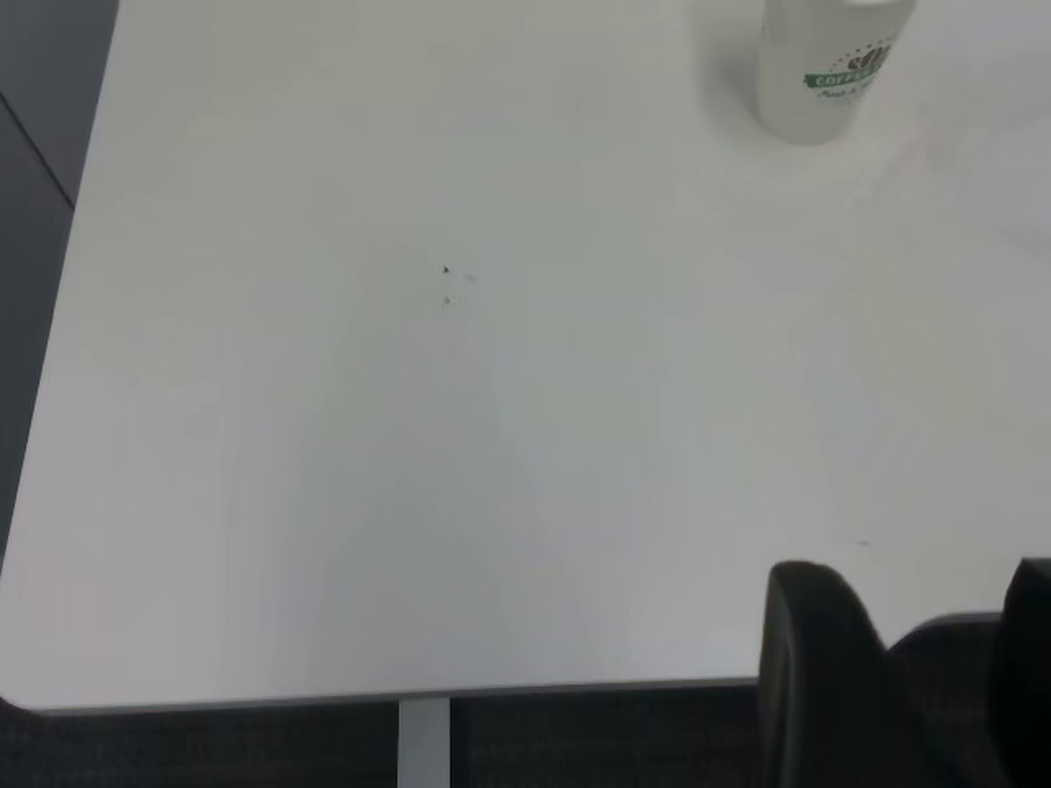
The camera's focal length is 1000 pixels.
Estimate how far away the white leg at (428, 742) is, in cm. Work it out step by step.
Real span ≈ 5.8 cm
Opposite edges: (398, 742), (449, 742)
Apparent span = 449 − 398 = 51 px
Depth = focal length × real span / apparent span = 1000 × 5.8 / 51 = 113.7 cm
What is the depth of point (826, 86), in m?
0.564
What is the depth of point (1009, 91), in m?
0.626
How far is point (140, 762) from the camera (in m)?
1.218
